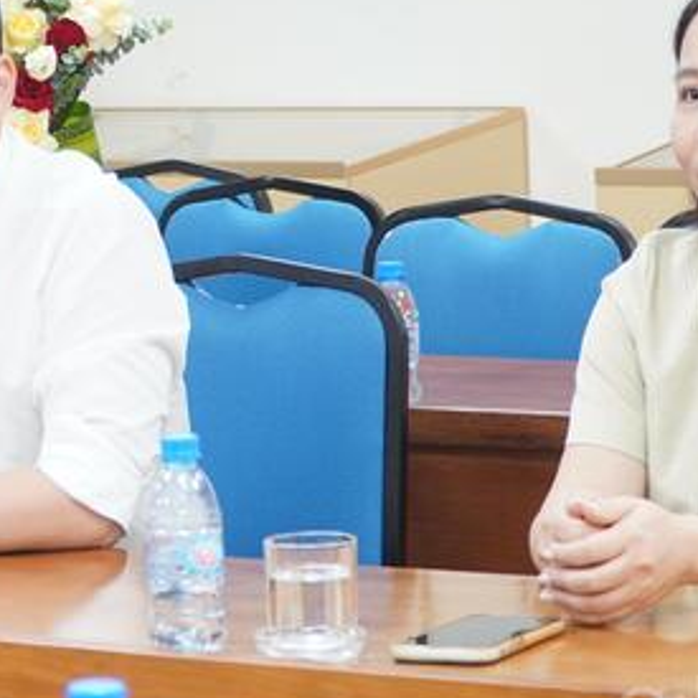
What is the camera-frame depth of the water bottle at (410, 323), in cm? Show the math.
Edge pixels: (383, 261), (421, 396)
True span across the line of sight ~ 15.9 cm
Span in pixels = sqrt((421 - 383)**2 + (396 - 261)**2) = 140 px
Focal length ~ 3380 px
Depth = focal length * true span / span in pixels = 3380 * 15.9 / 140 = 383.9 cm
